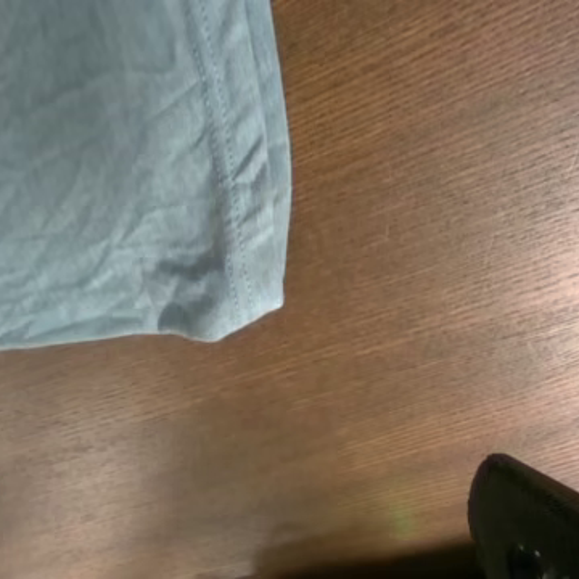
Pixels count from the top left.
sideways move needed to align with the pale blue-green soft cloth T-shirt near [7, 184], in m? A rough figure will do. left 0.10 m
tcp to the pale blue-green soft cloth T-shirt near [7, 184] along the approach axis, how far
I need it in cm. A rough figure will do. 15 cm
